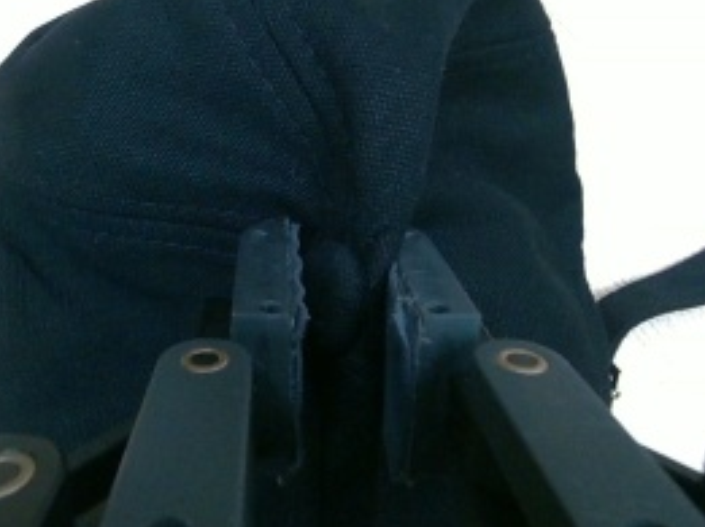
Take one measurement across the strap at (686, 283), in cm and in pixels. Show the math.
True size ≈ 1.6 cm
Edge pixels: (677, 263), (698, 307)
Size in the image = √((698 − 677)² + (307 − 263)²) = 49 px
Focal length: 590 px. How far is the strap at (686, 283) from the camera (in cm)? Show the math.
Depth = focal length × true size / size in the image = 590 × 1.6 / 49 = 19.3 cm
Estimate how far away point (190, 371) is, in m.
0.069
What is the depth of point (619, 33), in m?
0.197
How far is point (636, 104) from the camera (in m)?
0.196
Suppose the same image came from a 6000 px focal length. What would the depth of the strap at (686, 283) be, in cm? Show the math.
Depth = focal length × true size / size in the image = 6000 × 1.6 / 49 = 195.9 cm
